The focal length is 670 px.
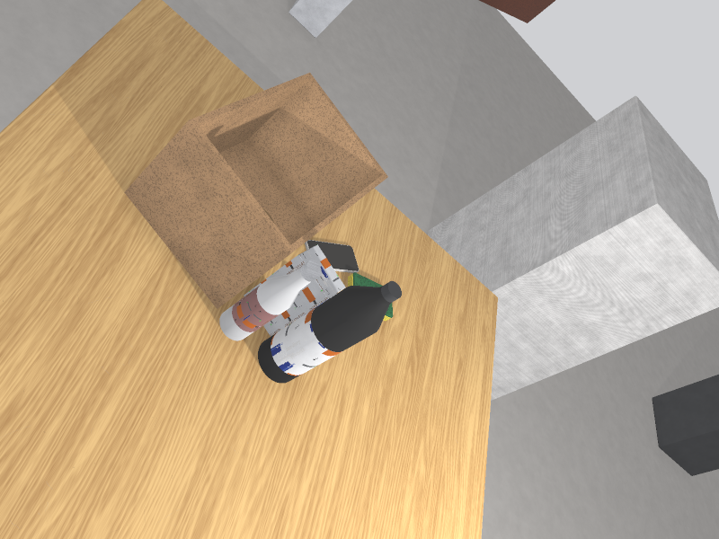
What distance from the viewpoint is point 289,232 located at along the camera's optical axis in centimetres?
142.1

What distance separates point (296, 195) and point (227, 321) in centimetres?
40.6

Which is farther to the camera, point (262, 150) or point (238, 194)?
point (262, 150)

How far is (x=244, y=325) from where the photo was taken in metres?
1.156

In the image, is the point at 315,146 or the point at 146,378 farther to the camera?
the point at 315,146

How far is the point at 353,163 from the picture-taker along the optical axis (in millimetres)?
1378

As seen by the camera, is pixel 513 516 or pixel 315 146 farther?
pixel 513 516

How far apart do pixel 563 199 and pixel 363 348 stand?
4.350ft

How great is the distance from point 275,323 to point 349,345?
188mm

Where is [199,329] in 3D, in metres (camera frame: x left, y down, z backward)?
(0.275, 0.102, -1.153)

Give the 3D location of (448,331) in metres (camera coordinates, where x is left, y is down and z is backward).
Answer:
(-0.221, 0.152, -1.662)

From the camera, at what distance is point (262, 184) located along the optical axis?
4.693ft

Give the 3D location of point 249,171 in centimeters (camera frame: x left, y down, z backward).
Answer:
(23.2, -20.8, -142.0)

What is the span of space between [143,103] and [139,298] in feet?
1.395

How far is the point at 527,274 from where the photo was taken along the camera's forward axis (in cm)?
233.7

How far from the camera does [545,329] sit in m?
2.504

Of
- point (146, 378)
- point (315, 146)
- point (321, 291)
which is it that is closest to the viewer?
point (146, 378)

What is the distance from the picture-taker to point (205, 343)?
1149 mm

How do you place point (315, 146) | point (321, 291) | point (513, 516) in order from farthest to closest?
point (513, 516) > point (315, 146) > point (321, 291)

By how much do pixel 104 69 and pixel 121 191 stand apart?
27.2 cm

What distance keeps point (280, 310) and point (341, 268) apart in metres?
0.379

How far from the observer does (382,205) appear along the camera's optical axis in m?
1.713

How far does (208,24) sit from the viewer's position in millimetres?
2718
